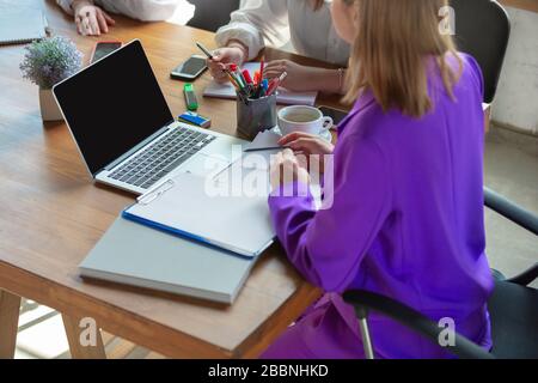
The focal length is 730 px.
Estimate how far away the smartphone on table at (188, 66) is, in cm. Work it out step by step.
Opposite edges: (175, 79), (205, 57)
True size parallel to the image plane ≈ 9.2 cm
Size in pixels = √((205 − 175)² + (79 − 57)²) = 37 px
Distance = focal length × true size / size in pixels = 730 × 9.2 / 37 = 181.5 cm
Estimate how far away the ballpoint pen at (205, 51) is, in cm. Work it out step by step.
Opposite edges: (196, 42), (212, 59)
True size parallel to the image plane ≈ 5.6 cm
Size in pixels = √((212 − 196)² + (59 − 42)²) = 23 px
Distance = focal length × true size / size in pixels = 730 × 5.6 / 23 = 177.7 cm
